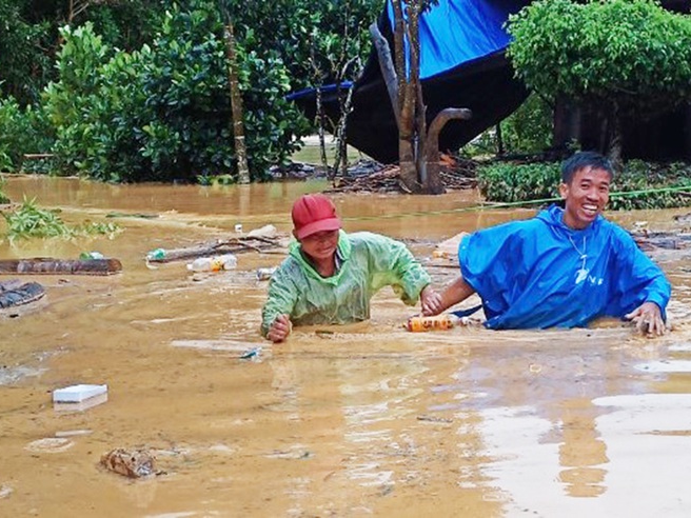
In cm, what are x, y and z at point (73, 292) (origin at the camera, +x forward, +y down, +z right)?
(782, 22, -180)

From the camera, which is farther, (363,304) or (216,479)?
(363,304)

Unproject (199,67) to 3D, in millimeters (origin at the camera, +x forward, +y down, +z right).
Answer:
(18980, -3065, -2339)

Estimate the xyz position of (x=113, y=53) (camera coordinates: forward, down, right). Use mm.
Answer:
(26866, -4674, -5271)

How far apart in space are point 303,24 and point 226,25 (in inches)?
67.6

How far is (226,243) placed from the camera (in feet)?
32.5

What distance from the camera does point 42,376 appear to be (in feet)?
16.9

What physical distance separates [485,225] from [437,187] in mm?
4445

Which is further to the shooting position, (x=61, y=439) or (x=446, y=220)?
(x=446, y=220)

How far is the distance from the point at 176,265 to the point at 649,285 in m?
4.40

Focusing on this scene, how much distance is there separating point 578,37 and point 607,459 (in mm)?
10453

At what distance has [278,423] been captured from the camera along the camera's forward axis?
4097 mm

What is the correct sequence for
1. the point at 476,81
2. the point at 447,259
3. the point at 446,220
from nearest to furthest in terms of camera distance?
the point at 447,259, the point at 446,220, the point at 476,81

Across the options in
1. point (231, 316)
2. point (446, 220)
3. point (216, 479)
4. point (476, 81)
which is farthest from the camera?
point (476, 81)

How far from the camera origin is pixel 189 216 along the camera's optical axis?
13.5m

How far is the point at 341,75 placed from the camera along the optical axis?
18.7 metres

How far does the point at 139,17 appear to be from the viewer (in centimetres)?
3043

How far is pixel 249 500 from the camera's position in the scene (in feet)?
10.7

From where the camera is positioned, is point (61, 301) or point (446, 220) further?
point (446, 220)

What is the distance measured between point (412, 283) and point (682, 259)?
3.31 metres

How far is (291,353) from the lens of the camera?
17.9 feet

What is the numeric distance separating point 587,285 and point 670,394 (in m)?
1.50

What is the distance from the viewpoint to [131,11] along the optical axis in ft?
99.7
